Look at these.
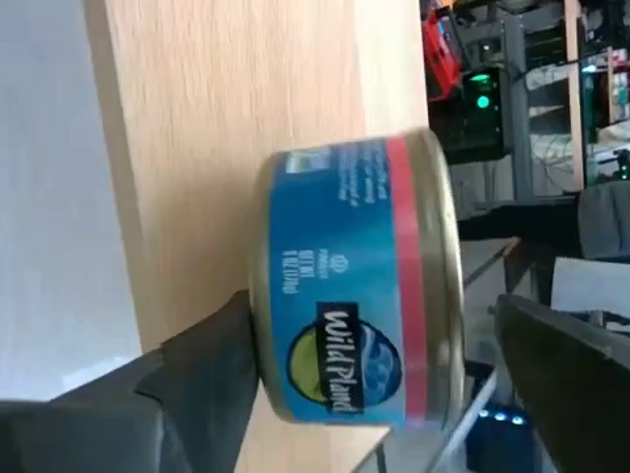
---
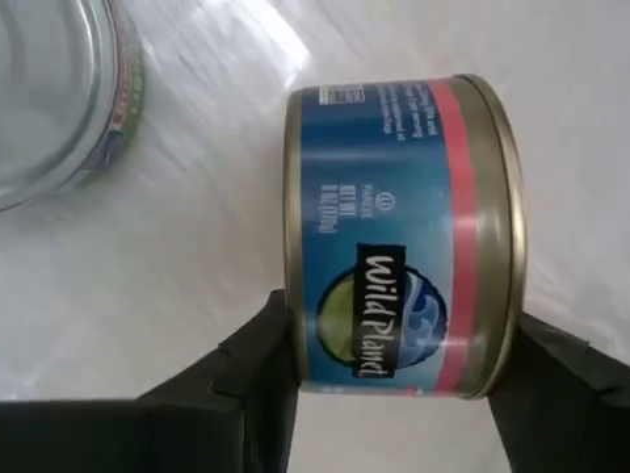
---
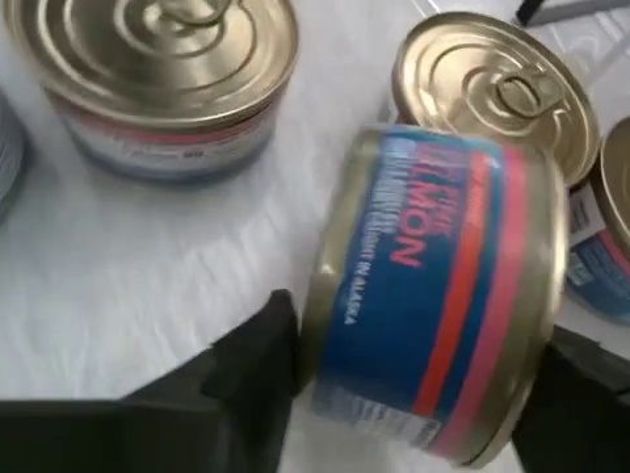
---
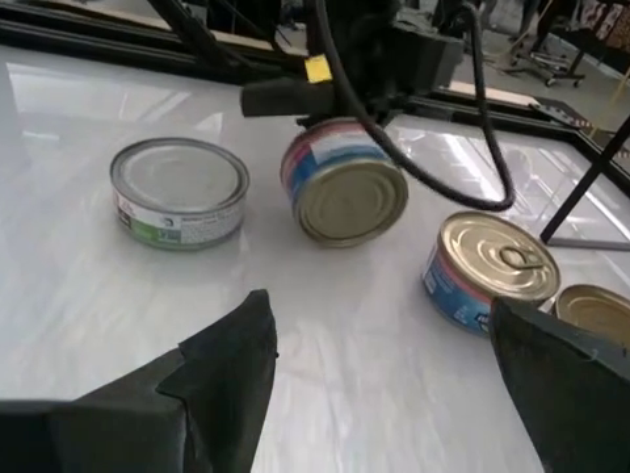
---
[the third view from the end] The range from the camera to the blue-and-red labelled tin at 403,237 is 7.9 cm.
